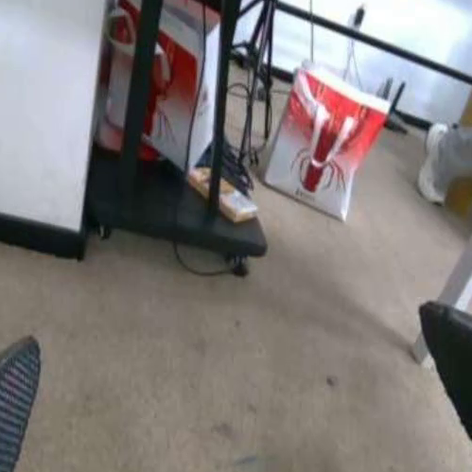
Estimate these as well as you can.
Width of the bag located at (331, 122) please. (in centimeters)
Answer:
25.9 centimeters
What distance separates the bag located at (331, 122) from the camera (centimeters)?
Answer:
The depth is 134.6 centimeters.
